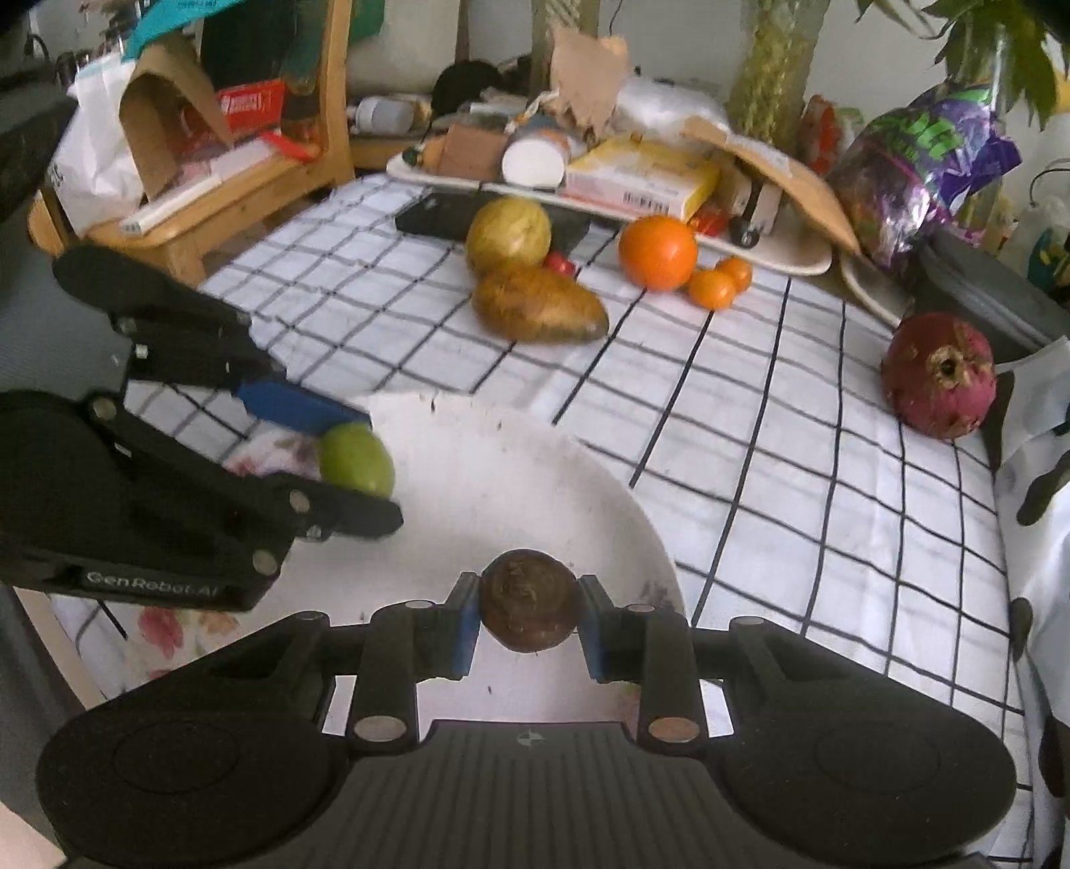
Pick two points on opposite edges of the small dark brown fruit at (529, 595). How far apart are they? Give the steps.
Actual span ≈ 2.9 cm
Endpoints: (529, 549), (529, 652)
Span in pixels = 652 - 549 = 103 px
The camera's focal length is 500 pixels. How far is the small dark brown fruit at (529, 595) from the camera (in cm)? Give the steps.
Distance = focal length × actual span / span in pixels = 500 × 2.9 / 103 = 14.1 cm
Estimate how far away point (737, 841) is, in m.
0.036
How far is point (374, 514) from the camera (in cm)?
16.1
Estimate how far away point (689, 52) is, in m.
0.683
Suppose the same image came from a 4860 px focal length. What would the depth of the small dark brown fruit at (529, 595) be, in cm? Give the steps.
Distance = focal length × actual span / span in pixels = 4860 × 2.9 / 103 = 136.8 cm
